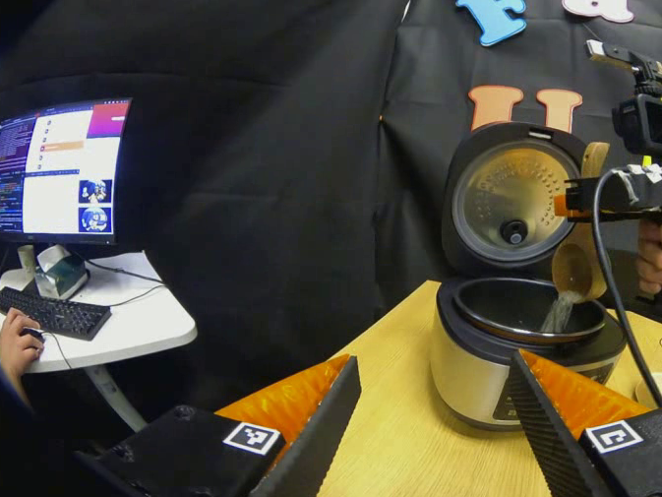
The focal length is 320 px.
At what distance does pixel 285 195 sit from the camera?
32.32 inches

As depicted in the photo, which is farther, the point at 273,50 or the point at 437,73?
the point at 437,73

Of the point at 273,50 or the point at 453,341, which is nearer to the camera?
the point at 453,341

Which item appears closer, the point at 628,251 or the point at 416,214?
the point at 628,251

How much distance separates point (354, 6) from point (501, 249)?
96.2 centimetres

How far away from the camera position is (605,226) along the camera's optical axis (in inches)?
19.26

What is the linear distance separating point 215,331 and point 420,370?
25.20 inches

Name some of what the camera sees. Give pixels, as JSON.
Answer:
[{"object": "spoon bowl", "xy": [577, 268]}, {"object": "wooden table", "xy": [413, 473]}]

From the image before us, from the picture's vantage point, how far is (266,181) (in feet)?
2.605

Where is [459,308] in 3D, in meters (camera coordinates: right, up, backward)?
(0.125, -0.070, -0.287)

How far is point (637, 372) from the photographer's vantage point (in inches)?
10.40

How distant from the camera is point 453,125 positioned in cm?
74.3

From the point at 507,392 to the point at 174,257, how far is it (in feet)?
2.576

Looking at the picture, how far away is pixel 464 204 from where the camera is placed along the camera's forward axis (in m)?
0.359

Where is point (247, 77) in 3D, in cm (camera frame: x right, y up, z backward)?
(-26.0, 47.8, -68.2)

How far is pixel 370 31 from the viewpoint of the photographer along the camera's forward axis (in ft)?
2.538

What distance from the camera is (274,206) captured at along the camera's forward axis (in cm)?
81.8

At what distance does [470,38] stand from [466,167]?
76.5 centimetres
